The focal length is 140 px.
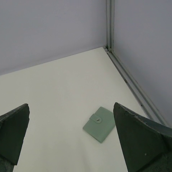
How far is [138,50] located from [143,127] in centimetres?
52.5

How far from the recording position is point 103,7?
0.673 meters

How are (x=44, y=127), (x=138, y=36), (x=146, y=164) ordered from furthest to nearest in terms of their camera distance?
(x=138, y=36) > (x=44, y=127) > (x=146, y=164)

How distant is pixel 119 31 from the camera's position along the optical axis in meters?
0.676

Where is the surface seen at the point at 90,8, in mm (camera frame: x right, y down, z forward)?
(19, -362, 659)

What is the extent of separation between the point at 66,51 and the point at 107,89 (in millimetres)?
350

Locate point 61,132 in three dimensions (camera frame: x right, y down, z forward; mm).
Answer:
(-85, 157, 471)

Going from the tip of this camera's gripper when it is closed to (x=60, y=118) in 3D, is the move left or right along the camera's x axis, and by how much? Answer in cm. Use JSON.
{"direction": "left", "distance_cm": 7.7}

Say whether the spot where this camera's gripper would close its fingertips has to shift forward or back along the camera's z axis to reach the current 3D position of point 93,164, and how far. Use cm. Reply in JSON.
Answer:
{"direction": "forward", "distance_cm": 24.6}

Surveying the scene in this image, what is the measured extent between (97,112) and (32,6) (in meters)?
0.515

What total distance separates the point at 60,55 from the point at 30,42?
17.4 centimetres

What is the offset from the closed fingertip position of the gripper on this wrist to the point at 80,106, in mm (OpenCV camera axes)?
(-8, 58, 383)

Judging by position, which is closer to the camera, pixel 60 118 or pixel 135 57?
pixel 60 118

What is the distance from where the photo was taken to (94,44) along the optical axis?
2.619 feet

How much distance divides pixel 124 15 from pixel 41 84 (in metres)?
0.465

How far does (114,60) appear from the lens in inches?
27.87

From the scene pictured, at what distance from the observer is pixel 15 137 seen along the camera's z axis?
10.6 cm

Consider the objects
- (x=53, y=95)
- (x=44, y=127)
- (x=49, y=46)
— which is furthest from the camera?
(x=49, y=46)

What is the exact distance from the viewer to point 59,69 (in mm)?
697

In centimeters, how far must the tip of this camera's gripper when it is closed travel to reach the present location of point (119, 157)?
32.9

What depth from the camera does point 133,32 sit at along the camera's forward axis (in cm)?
56.1

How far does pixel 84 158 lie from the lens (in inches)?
16.05

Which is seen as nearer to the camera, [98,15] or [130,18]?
[130,18]

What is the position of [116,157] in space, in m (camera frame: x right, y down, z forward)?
(0.088, 0.202, 0.402)

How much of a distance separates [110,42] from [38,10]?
0.405 m

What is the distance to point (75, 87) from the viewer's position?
600 mm

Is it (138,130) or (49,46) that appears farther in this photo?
(49,46)
